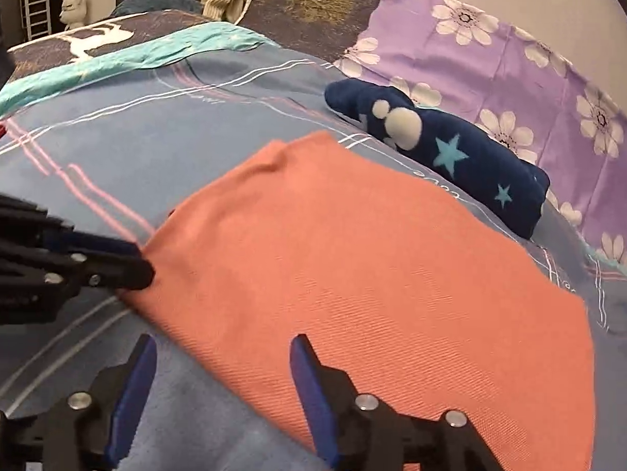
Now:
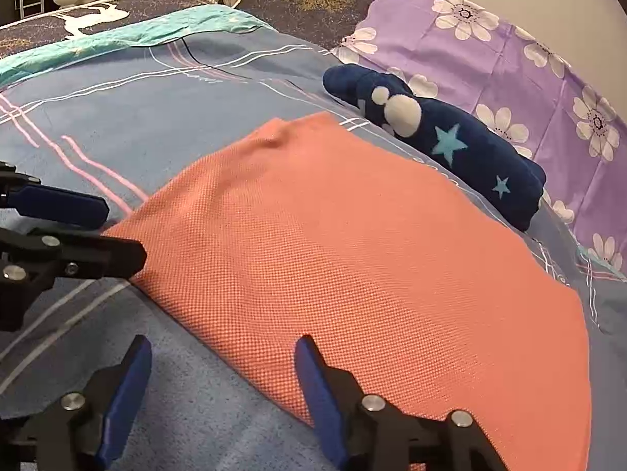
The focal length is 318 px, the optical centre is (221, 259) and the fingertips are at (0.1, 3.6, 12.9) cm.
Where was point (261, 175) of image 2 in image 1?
[259, 200]
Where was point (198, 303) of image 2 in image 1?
[197, 326]
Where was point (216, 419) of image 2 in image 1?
[211, 432]
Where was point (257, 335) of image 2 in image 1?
[252, 355]
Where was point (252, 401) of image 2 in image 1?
[245, 417]
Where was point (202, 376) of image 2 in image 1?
[199, 393]
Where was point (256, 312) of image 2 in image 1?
[251, 333]
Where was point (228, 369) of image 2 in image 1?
[224, 387]
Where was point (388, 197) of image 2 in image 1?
[385, 215]
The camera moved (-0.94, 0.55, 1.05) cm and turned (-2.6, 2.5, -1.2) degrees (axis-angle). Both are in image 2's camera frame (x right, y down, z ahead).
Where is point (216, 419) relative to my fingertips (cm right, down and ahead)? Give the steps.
Same point in image 1: (211, 432)
Lens distortion: too large to triangulate
Depth by eye ≈ 11.9 cm
Right of the camera ≈ -0.2 cm
Down from the camera ≈ 6.6 cm
From the fingertips = (right, down, depth) − fingertips = (-0.2, 6.6, 11.9) − (0.1, 3.6, 12.9) = (-0.3, 3.0, -1.0) cm
Is that point where the fingertips would close? no
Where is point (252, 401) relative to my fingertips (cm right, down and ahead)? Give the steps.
Same point in image 1: (245, 417)
Lens distortion: significant, but it mostly cancels in the depth
With the camera's turn undone = (245, 417) rotated by (2.6, -2.5, 1.2) degrees = (228, 399)
Shift in x = 228 − 252 = -24 px
Pixels from centre = 228 − 221 = 7 px
Depth = (focal length × move right − pixels from centre × move ahead) ÷ shift = (318 × (-0.94) − 7 × 1.05) ÷ (-24) = (-298.92 − 7.35) ÷ (-24) = -306.27 ÷ (-24) = 12.8 cm
Right of the camera ≈ 1.4 cm
Down from the camera ≈ 6.2 cm
From the fingertips = (right, down, depth) − fingertips = (1.4, 6.2, 12.8) − (0.1, 3.6, 12.9) = (1.3, 2.6, -0.1) cm
Is that point where the fingertips would close? no
